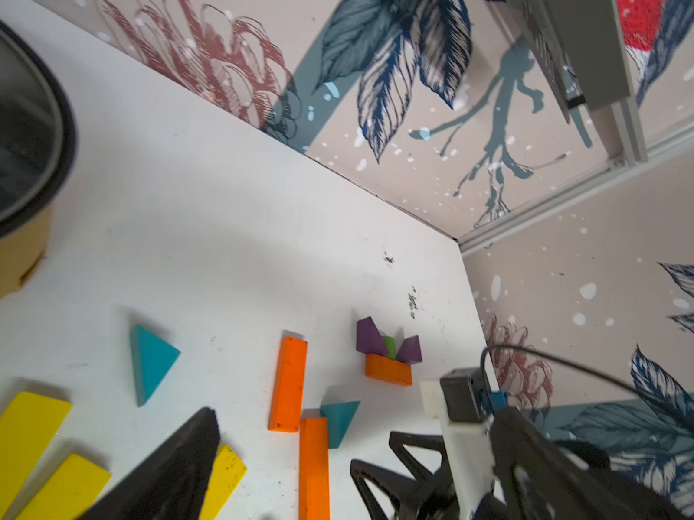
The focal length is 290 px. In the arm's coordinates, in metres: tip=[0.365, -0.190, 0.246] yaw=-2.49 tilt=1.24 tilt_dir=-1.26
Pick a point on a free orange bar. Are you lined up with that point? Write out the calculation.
Free orange bar: pixel (284, 417)
Going straight down, the gripper lands at: (152, 457)
Gap right in the picture: about 0.104 m
Gap up in the picture: about 0.035 m
Picture right, in the arm's axes = (cos(yaw), sin(yaw)) = (cos(-2.49), sin(-2.49)) = (-0.795, -0.606)
Picture up, in the arm's axes = (-sin(yaw), cos(yaw)) = (0.606, -0.795)
Move = gap right * picture right + gap up * picture up = 0.104 * (-0.795, -0.606) + 0.035 * (0.606, -0.795) = (-0.061, -0.091) m
New position = tip + move = (0.365, -0.190) + (-0.061, -0.091) = (0.304, -0.281) m
Distance to move = sqrt((-0.061)^2 + (-0.091)^2) = 0.110 m
Lined up (within 0.02 m)? 0.110 >= 0.02, so no
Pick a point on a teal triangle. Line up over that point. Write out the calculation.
Teal triangle: pixel (154, 354)
Going straight down, the gripper lands at: (152, 457)
Gap right in the picture: about -0.029 m
Gap up in the picture: about 0.061 m
Picture right, in the arm's axes = (cos(yaw), sin(yaw)) = (cos(-2.49), sin(-2.49)) = (-0.795, -0.606)
Picture up, in the arm's axes = (-sin(yaw), cos(yaw)) = (0.606, -0.795)
Move = gap right * picture right + gap up * picture up = -0.029 * (-0.795, -0.606) + 0.061 * (0.606, -0.795) = (0.060, -0.031) m
New position = tip + move = (0.365, -0.190) + (0.060, -0.031) = (0.425, -0.221) m
Distance to move = sqrt(0.060^2 + (-0.031)^2) = 0.068 m
Lined up before the move (within 0.02 m)? 0.068 >= 0.02, so no
